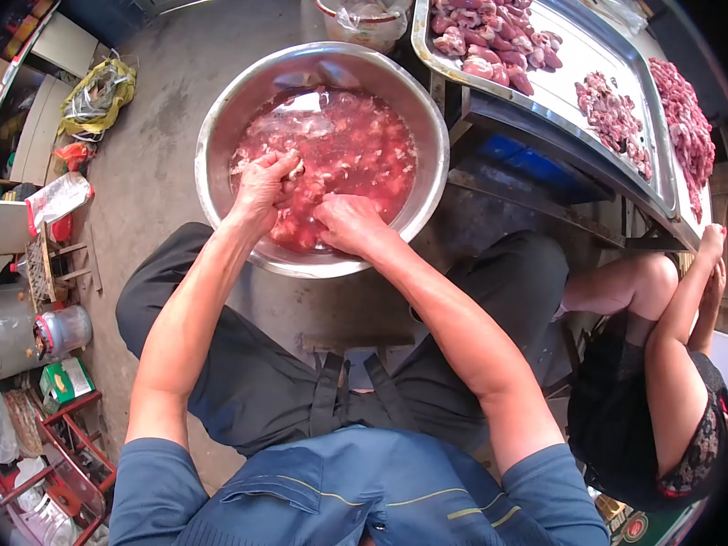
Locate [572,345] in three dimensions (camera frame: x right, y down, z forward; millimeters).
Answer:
(694, 230, 706)

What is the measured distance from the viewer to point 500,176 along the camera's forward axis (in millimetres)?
725

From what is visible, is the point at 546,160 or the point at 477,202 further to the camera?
the point at 477,202

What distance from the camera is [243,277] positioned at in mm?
716

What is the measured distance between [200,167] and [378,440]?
450 millimetres

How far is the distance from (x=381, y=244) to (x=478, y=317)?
140 millimetres

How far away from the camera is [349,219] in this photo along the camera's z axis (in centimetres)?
35.5

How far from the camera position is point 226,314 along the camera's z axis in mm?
375

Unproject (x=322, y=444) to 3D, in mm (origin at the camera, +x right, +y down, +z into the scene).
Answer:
(-43, 191, 266)

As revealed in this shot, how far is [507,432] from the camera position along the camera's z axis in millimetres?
209

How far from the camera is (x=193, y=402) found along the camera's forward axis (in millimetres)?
313

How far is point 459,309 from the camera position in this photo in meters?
0.29

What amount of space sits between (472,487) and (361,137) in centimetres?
49.8

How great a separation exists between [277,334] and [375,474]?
548 millimetres

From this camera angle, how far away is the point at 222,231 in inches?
11.44

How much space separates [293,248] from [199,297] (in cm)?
19.1

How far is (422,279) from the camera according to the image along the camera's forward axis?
1.009 feet

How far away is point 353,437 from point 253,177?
330 mm

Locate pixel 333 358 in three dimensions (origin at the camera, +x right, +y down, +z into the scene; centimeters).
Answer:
(-5.4, 15.4, 48.6)
